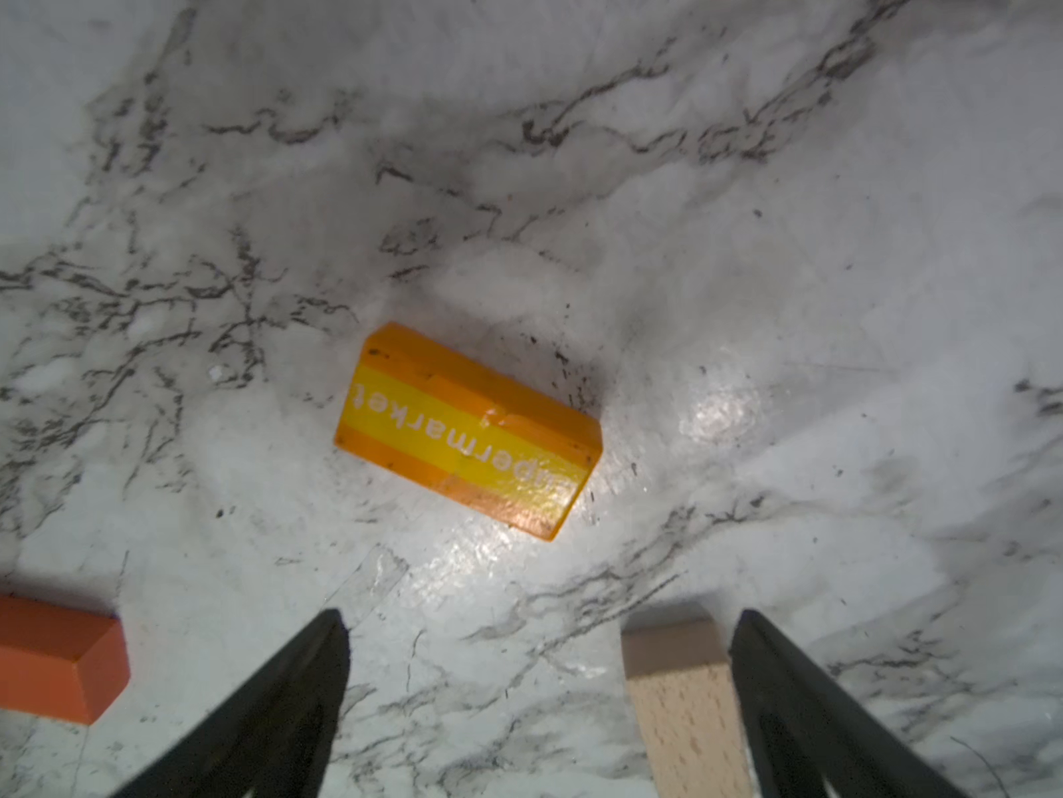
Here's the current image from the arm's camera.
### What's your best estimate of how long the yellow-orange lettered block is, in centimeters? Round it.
6 cm.

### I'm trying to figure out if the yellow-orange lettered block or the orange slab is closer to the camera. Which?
The yellow-orange lettered block.

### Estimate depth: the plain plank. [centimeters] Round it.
13 cm.

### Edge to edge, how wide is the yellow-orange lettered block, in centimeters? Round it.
3 cm.

